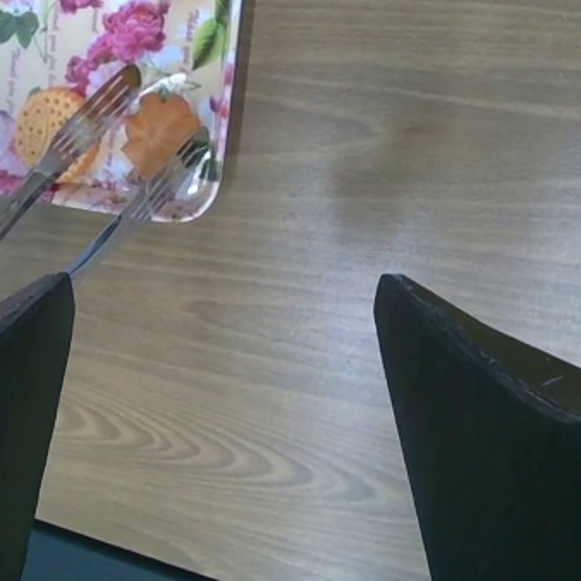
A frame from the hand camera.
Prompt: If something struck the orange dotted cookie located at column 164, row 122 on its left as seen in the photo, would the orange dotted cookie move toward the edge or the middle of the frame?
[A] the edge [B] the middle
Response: [B] the middle

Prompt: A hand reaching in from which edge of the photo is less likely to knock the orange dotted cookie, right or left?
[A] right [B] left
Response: [A] right

